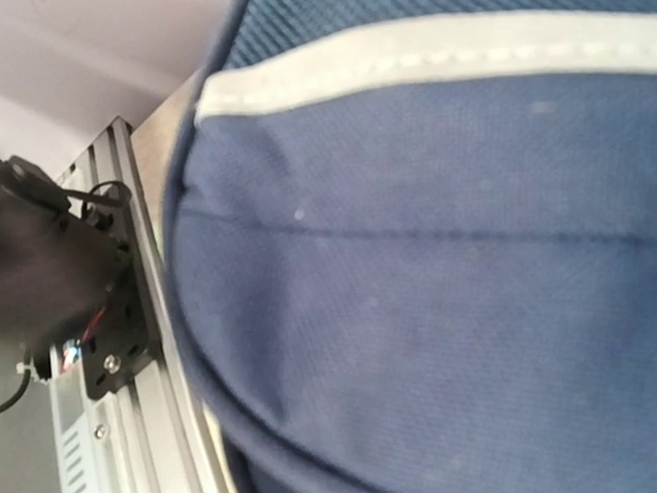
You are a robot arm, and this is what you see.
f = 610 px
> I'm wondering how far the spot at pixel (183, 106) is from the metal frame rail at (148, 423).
29.6 cm.
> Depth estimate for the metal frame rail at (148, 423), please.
36.5 cm.
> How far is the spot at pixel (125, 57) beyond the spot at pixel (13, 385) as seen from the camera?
7.7 cm.
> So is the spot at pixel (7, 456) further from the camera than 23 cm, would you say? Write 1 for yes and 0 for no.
1
